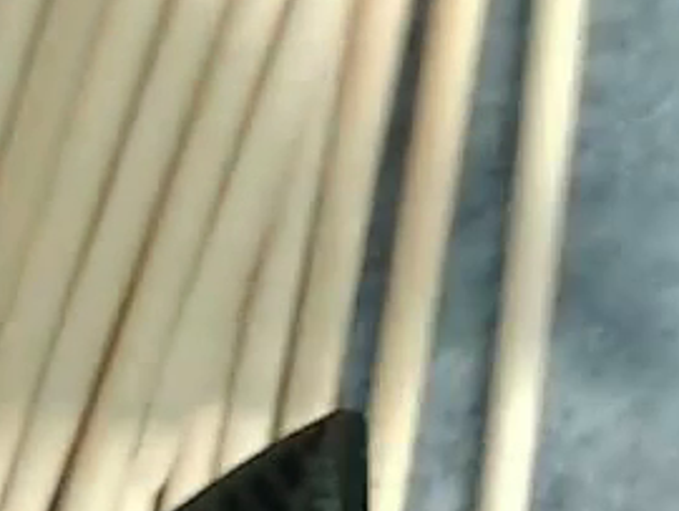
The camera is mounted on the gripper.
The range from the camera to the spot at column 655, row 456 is 13.7 cm.
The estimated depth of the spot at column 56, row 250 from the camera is 12.7 cm.
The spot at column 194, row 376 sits 12.7 cm from the camera.
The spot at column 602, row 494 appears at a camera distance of 13.7 cm.
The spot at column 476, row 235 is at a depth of 13.4 cm.
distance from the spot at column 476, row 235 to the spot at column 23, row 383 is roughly 5.4 cm
